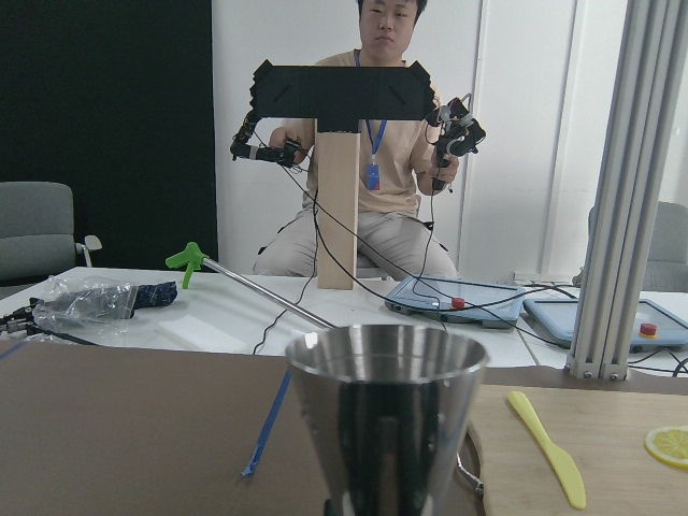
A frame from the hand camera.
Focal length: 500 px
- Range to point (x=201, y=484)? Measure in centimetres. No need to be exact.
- around 45 cm
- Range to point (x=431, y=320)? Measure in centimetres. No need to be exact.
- around 109 cm
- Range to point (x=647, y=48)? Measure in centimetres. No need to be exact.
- around 53 cm
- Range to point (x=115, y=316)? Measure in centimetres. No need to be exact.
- around 101 cm
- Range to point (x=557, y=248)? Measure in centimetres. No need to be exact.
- around 255 cm
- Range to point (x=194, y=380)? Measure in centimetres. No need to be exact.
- around 63 cm
